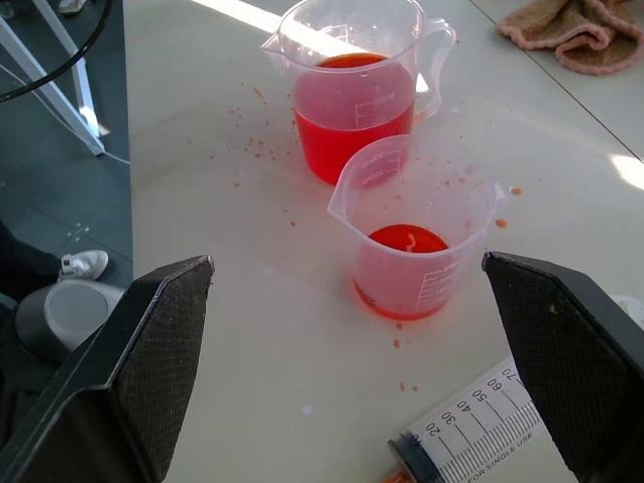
depth to point <534, 33>	389 millimeters
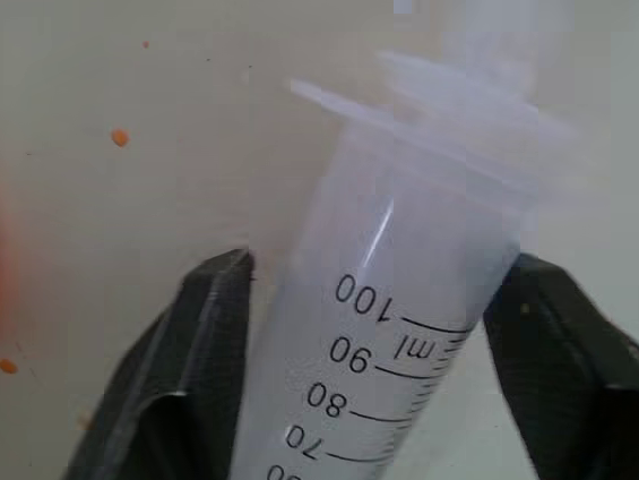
depth to point <354, 316>	80 millimeters
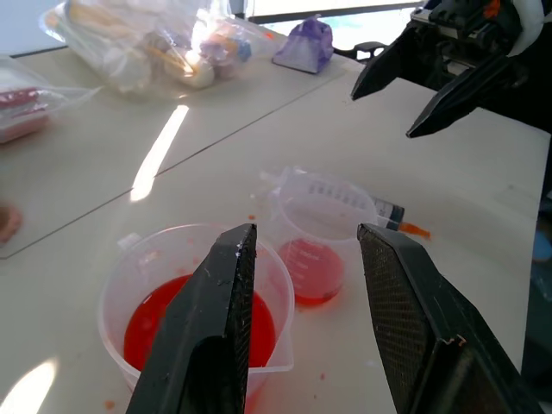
depth to point <36, 101>	381 millimeters
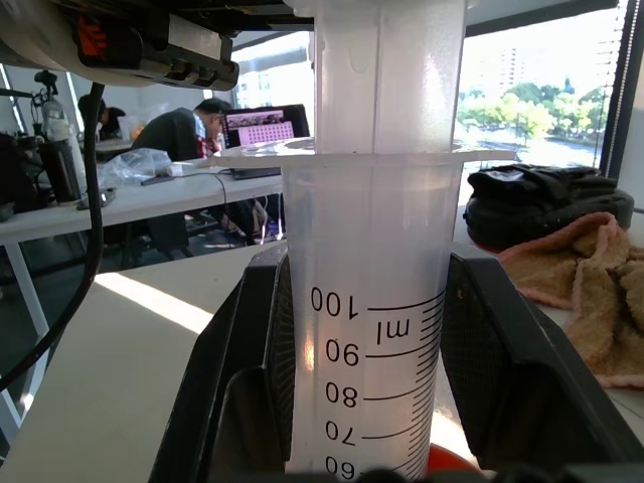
depth to point <337, 83>	71 millimeters
